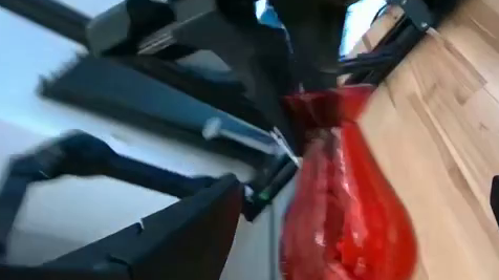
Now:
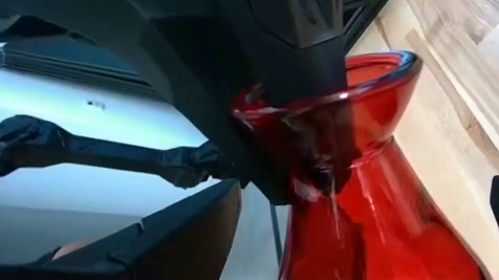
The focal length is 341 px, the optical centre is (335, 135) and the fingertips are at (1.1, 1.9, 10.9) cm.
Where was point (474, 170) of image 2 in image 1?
[452, 205]
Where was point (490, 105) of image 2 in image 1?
[468, 154]
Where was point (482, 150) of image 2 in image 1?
[460, 190]
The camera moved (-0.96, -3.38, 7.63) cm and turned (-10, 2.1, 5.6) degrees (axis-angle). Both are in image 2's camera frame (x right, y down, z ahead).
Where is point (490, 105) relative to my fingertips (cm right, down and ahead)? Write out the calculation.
Same point in image 1: (468, 154)
Lens distortion: small
With the camera's turn undone = (468, 154) rotated by (10, -2.1, -5.6) degrees = (453, 82)
Shift in x = 453 - 490 = -37 px
Pixels from centre = 453 - 335 = 118 px
Depth = (focal length * move right - pixels from centre * move ahead) / shift = (341 * (-0.96) - 118 * 7.63) / (-37) = (-327.36 - 900.34) / (-37) = -1227.7 / (-37) = 33.2 cm
Right of the camera = (x - centre x) * depth / focal length = (490 - 335) * 33.2 / 341 = 15.1 cm
Down from the camera = (y - centre y) * depth / focal length = (105 - 135) * 33.2 / 341 = -2.9 cm
Offset = (right, down, depth) - fingertips = (15.1, -2.9, 33.2) - (1.1, 1.9, 10.9) = (14.0, -4.8, 22.3) cm
Is that point where the fingertips would close? no
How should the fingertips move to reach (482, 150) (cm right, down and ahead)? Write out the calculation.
Same point in image 1: (460, 190)
Lens distortion: small
With the camera's turn undone = (460, 190) rotated by (10, -2.1, -5.6) degrees = (447, 118)
Shift in x = 447 - 482 = -35 px
Pixels from centre = 447 - 335 = 112 px
Depth = (focal length * move right - pixels from centre * move ahead) / shift = (341 * (-0.96) - 112 * 7.63) / (-35) = (-327.36 - 854.56) / (-35) = -1181.92 / (-35) = 33.8 cm
Right of the camera = (x - centre x) * depth / focal length = (482 - 335) * 33.8 / 341 = 14.6 cm
Down from the camera = (y - centre y) * depth / focal length = (150 - 135) * 33.8 / 341 = 1.5 cm
Offset = (right, down, depth) - fingertips = (14.6, 1.5, 33.8) - (1.1, 1.9, 10.9) = (13.5, -0.4, 22.9) cm
Is that point where the fingertips would close? no
